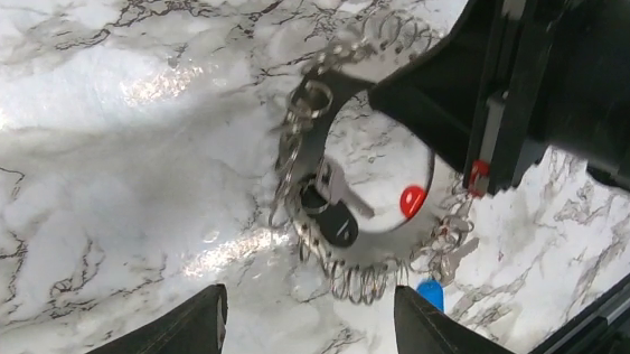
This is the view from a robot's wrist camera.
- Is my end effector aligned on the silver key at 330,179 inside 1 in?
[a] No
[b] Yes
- a
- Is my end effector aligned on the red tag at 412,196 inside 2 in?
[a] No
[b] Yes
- a
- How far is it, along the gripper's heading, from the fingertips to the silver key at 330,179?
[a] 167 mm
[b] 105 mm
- b
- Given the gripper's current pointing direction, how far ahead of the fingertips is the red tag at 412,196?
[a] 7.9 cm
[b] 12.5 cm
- b
